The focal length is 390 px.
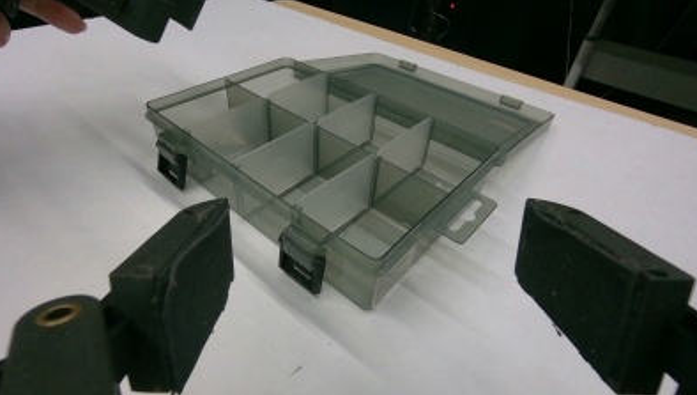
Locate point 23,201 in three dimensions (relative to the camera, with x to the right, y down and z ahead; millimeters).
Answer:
(-201, 2, 232)

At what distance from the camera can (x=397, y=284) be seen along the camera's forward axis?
8.10 inches

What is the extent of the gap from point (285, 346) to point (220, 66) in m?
0.33

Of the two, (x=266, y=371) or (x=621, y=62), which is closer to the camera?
(x=266, y=371)

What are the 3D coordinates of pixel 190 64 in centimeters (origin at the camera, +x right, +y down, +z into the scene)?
(-16.7, -14.0, 40.0)

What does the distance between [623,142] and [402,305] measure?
27.4 cm

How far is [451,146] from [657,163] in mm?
185

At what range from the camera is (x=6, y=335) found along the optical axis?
16.8 centimetres

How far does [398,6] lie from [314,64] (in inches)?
57.21

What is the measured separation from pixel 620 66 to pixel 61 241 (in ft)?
5.60

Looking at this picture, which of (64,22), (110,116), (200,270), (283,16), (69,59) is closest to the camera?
(200,270)

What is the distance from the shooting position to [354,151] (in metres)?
0.23

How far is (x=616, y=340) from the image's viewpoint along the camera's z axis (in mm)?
66

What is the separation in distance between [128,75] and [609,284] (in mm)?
426

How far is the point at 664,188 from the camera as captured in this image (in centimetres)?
28.9

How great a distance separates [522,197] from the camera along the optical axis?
0.27 meters

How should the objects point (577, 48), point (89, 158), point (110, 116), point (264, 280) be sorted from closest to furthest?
point (264, 280), point (89, 158), point (110, 116), point (577, 48)

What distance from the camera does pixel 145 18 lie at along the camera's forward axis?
0.20 meters

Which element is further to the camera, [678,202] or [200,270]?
[678,202]

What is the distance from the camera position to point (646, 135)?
0.35m

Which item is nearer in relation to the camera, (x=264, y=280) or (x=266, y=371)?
(x=266, y=371)

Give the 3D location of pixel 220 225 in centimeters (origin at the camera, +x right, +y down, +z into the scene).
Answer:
(-2.8, 0.6, 8.2)

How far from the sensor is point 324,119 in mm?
255
